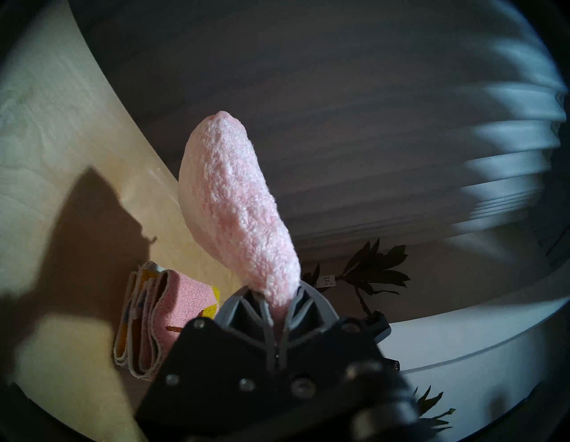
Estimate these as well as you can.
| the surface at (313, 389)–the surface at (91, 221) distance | 32 cm |
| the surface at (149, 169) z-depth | 37 cm |
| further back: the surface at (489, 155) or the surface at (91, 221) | the surface at (489, 155) |
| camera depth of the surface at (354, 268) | 139 cm |
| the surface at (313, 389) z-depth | 5 cm |
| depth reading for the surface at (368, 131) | 93 cm |
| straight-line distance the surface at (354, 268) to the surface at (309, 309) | 140 cm |
